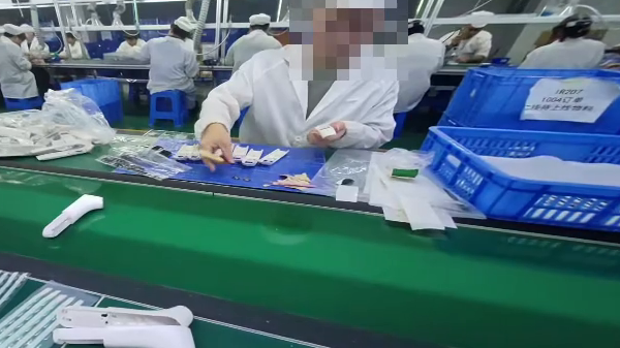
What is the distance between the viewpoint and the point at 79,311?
0.26m

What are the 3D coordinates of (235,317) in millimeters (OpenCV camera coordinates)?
(-76, 212, 331)

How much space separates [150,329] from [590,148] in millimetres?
1112

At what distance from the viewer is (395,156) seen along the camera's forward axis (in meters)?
0.85

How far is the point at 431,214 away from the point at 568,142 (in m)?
0.57

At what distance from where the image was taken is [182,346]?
0.26 meters

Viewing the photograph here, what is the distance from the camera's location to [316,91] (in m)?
1.00

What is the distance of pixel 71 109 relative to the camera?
2.245 ft

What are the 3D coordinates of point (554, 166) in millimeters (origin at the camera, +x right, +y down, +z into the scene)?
(524, -9, 1015)

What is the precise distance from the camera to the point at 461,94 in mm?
1986

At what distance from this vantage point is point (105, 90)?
2.78 metres

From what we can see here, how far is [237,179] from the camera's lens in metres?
0.70

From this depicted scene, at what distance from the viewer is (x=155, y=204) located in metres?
0.55

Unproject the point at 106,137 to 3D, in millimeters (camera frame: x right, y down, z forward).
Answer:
(-562, -154, 806)
